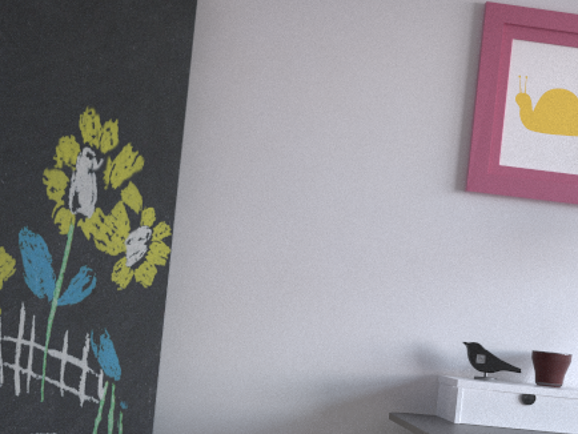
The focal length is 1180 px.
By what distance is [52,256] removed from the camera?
2.55 m

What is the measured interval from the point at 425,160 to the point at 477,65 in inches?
10.0

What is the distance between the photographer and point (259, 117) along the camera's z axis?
108 inches

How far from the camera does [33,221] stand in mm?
2562

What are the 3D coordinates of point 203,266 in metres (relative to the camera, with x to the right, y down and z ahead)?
(-0.20, 0.12, 2.71)

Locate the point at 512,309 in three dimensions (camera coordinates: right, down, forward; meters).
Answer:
(0.53, 0.22, 2.76)

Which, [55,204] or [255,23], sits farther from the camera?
[255,23]

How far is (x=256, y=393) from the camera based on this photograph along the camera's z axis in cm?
270

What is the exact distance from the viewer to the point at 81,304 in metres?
2.54

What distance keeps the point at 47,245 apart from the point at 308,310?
60cm

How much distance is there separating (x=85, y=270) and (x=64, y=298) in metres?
0.08

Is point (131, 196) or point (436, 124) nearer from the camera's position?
point (131, 196)

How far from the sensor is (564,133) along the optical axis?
2796 mm

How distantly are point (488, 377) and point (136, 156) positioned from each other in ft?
3.06

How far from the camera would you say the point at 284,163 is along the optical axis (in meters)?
2.74

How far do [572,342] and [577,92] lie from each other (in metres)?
0.59

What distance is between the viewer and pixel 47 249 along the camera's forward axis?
8.38ft

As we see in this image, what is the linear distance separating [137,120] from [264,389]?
67cm

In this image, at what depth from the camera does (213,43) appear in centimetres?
275

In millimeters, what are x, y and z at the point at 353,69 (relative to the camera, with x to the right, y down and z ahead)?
(150, -336, 2773)
